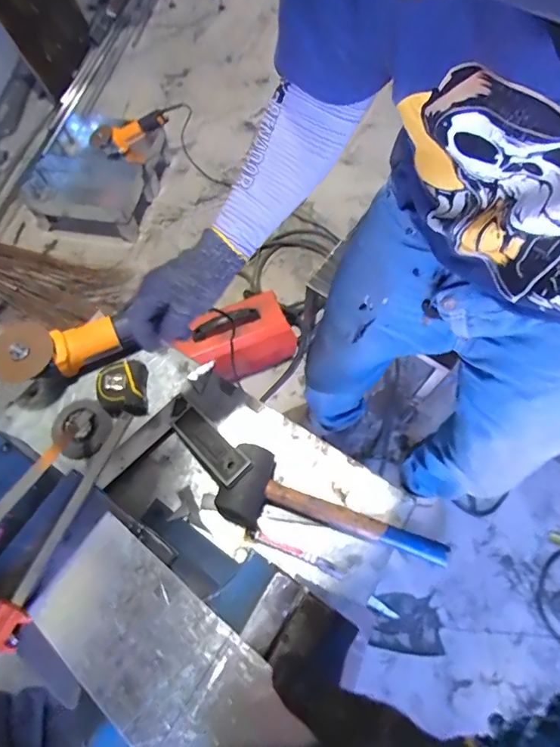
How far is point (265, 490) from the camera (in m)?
0.558
